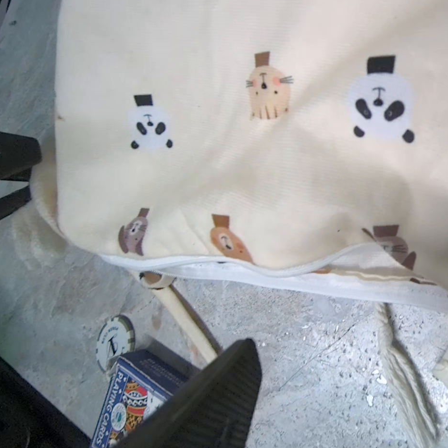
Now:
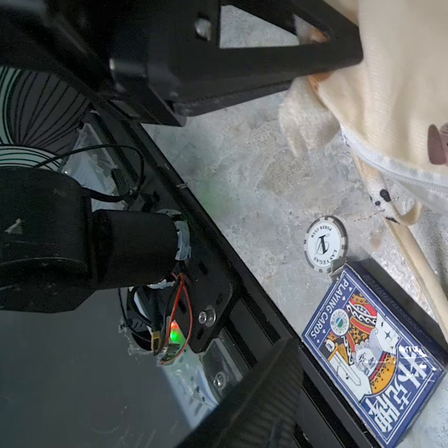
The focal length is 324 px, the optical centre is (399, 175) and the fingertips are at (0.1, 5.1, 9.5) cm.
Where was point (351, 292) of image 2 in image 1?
[125, 383]
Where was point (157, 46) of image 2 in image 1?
out of view
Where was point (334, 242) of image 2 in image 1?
[122, 339]
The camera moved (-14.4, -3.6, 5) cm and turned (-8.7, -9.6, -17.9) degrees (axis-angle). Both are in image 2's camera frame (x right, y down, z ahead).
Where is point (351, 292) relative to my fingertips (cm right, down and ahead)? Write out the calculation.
In image 1: (125, 383)
Lens distortion: small
Without the rotation = (125, 383) rotated by (8.7, 9.6, 17.9) degrees = (186, 232)
Shift in x = 186 - 351 = -165 px
Pixels from centre = 186 - 399 = -213 px
Depth = (focal length × move right - pixels from centre × move ahead) / shift = (324 × (-14.4) - (-213) × 5) / (-165) = (-4665.6 - (-1065)) / (-165) = -3600.6 / (-165) = 21.8 cm
Right of the camera ≈ -3.3 cm
Down from the camera ≈ 7.4 cm
From the fingertips = (right, down, depth) - fingertips = (-3.3, 7.4, 21.8) - (0.1, 5.1, 9.5) = (-3.4, 2.3, 12.3) cm
Between the fingers? no
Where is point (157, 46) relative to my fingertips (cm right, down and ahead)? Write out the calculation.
In image 1: out of view, so can't triangulate
Depth ≈ 10.1 cm
Right of the camera ≈ -7.6 cm
Down from the camera ≈ -3.7 cm
From the fingertips = (right, down, depth) - fingertips = (-7.6, -3.7, 10.1) - (0.1, 5.1, 9.5) = (-7.7, -8.8, 0.6) cm
Between the fingers? no
